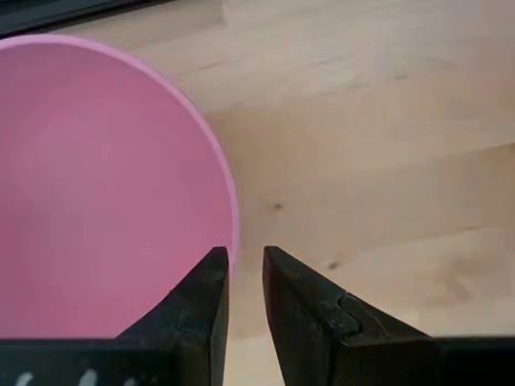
Tell me whether the pink bowl at x=60, y=193 sits left of the fingers. (yes/no)
yes

how far forward along the approach axis is the pink bowl at x=60, y=193 relative to the finger tips
Reply in plain English.
10.8 centimeters along the approach axis.

